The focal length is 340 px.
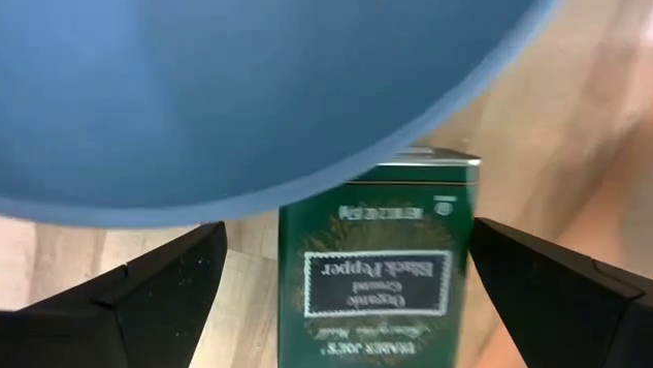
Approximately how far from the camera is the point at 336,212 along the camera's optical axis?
98 millimetres

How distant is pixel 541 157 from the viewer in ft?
0.425

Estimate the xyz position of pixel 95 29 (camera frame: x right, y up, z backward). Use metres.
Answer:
(-0.066, 0.044, -0.094)

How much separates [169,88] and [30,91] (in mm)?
32

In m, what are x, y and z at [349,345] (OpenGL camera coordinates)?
(0.007, -0.051, -0.106)

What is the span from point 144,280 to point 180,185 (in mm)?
22

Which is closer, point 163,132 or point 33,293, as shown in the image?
point 163,132

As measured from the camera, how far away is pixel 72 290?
63mm

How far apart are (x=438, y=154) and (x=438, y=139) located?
0.79 inches

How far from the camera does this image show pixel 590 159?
0.429ft

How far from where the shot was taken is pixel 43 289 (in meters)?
0.126

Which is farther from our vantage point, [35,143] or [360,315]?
[360,315]

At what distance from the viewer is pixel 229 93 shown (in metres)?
0.098

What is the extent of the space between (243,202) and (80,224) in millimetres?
25

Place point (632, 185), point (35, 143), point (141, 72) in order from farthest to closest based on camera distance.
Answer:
point (632, 185) → point (141, 72) → point (35, 143)

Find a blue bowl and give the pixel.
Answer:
(255, 91)

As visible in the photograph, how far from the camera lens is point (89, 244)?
124 mm

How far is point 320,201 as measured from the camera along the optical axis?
0.097m

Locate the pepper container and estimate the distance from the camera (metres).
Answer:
(378, 267), 0.102 metres
